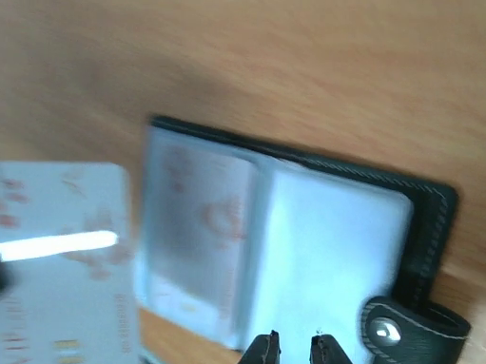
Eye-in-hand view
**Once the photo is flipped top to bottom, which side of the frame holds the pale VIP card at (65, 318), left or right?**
left

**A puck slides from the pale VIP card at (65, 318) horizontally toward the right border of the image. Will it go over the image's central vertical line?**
yes

